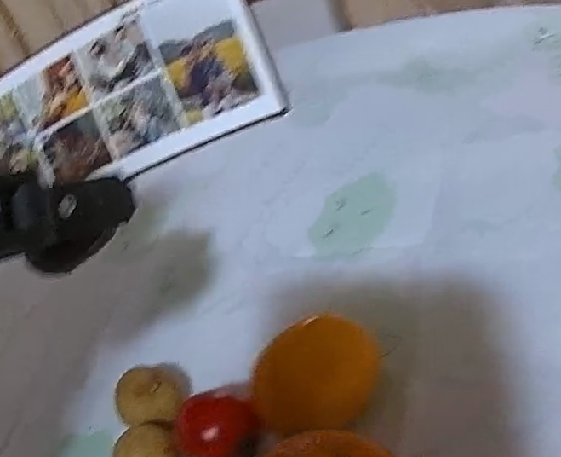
Which one is closer up, the spot at <538, 430> or the spot at <143, 173>? Return JSON.
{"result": "spot at <538, 430>"}
Which one is closer up, the spot at <46, 406> or the spot at <403, 10>? Return JSON.
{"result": "spot at <46, 406>"}
Which one is closer up, the spot at <554, 91> or the spot at <112, 418>? Return JSON.
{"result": "spot at <112, 418>"}
Tell me the distance from the camera to the spot at <349, 208>. Answer in inches. Return JSON.
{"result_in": 10.6}
